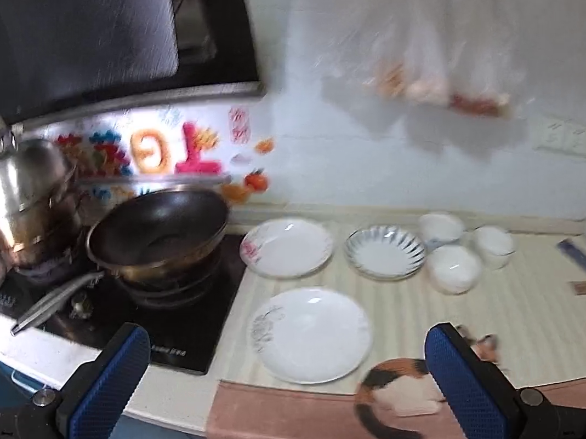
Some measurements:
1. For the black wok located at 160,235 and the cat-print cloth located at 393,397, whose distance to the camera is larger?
The black wok sits farther back.
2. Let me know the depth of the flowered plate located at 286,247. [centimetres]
That's 77.8 centimetres.
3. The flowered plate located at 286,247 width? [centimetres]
Somewhere near 20.9 centimetres.
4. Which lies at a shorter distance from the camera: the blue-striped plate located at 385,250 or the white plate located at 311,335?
the white plate
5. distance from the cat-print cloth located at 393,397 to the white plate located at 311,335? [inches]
Just about 7.2 inches.
